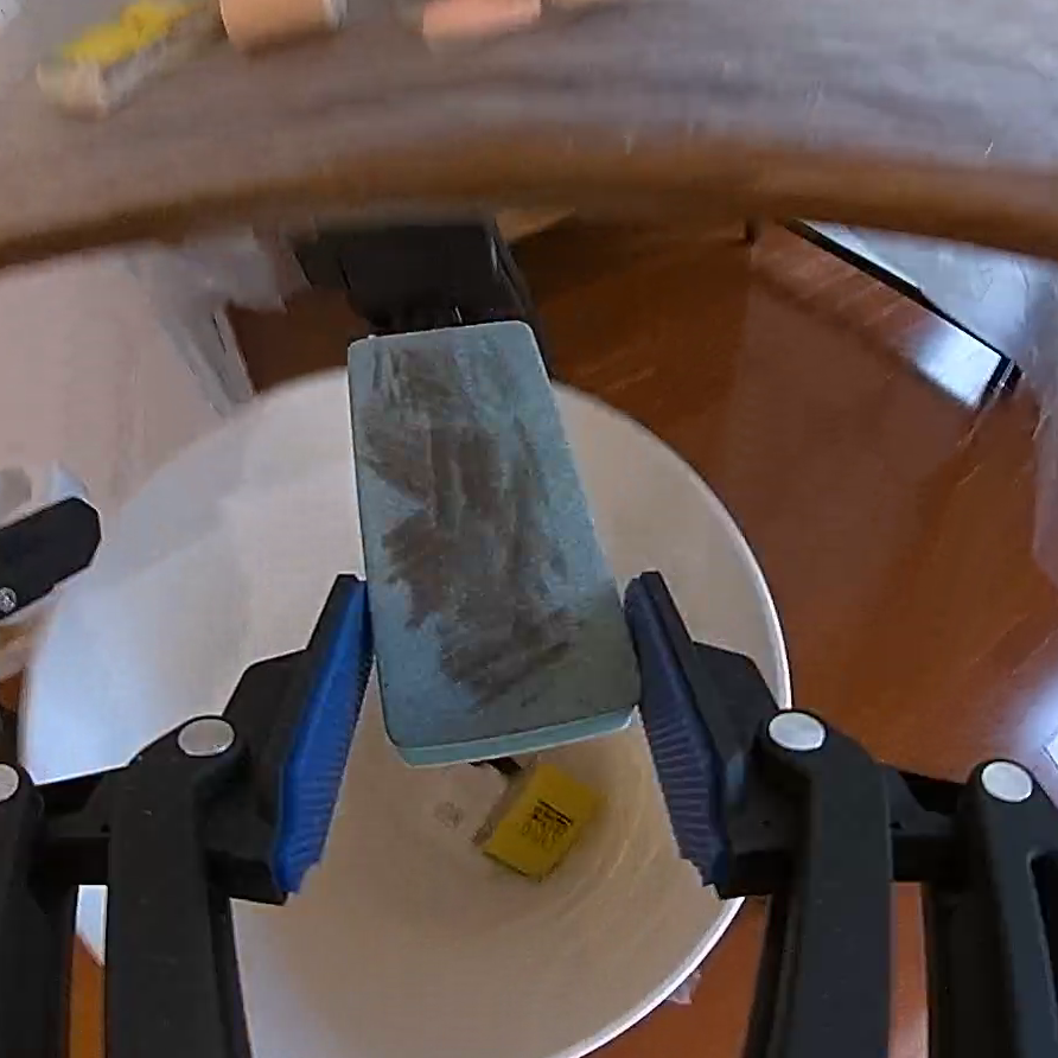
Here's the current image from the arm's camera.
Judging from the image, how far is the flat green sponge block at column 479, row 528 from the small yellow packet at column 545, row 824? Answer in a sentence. The small yellow packet at column 545, row 824 lies at a distance from the flat green sponge block at column 479, row 528 of about 0.336 m.
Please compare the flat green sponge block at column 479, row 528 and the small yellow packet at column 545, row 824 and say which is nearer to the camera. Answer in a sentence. Of the flat green sponge block at column 479, row 528 and the small yellow packet at column 545, row 824, the shallower in depth is the flat green sponge block.
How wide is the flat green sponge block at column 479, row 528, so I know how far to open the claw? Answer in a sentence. For the flat green sponge block at column 479, row 528, the width is 0.039 m.
